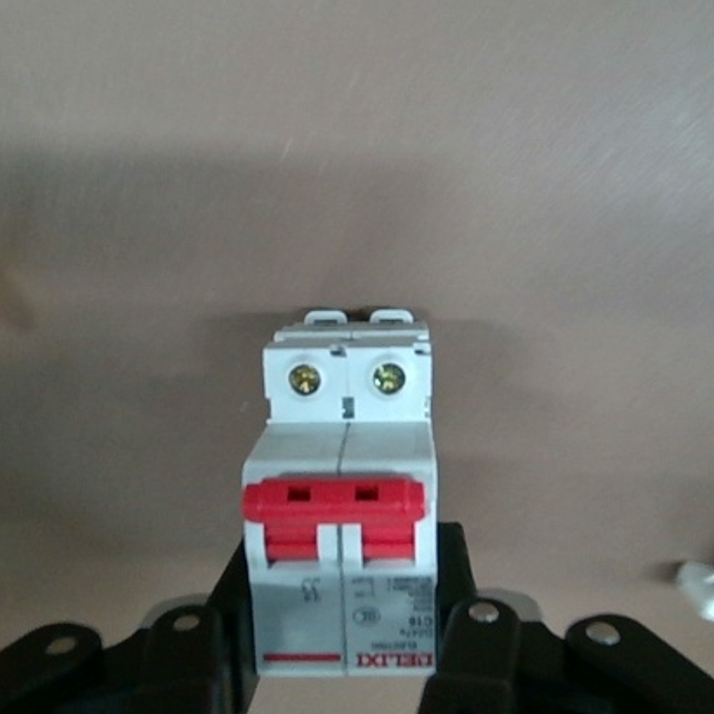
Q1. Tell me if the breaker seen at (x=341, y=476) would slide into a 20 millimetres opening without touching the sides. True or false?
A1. False

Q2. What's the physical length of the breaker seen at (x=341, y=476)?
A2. 87 millimetres end to end.

